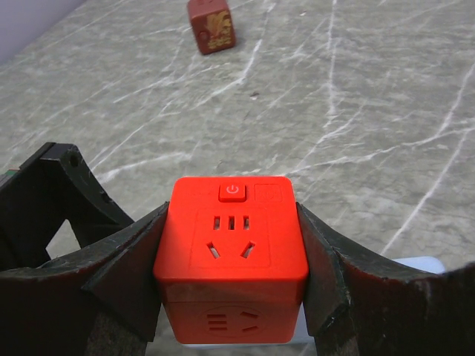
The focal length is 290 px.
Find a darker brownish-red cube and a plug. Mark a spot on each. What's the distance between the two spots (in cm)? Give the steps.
Darker brownish-red cube: at (210, 15), depth ≈ 38.2 cm
Plug: at (231, 267), depth ≈ 10.8 cm
Difference across the image ≈ 24.9 cm
Depth difference = 38.2 - 10.8 = 27.4 cm
Distance = √(difference across the image² + depth difference²) = √(24.9² + 27.4²) = 37.0 cm
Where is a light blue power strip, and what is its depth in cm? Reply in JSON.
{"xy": [431, 265], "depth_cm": 19.0}
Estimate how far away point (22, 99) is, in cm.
44.8
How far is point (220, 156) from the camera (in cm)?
30.7
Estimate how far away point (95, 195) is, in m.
0.185
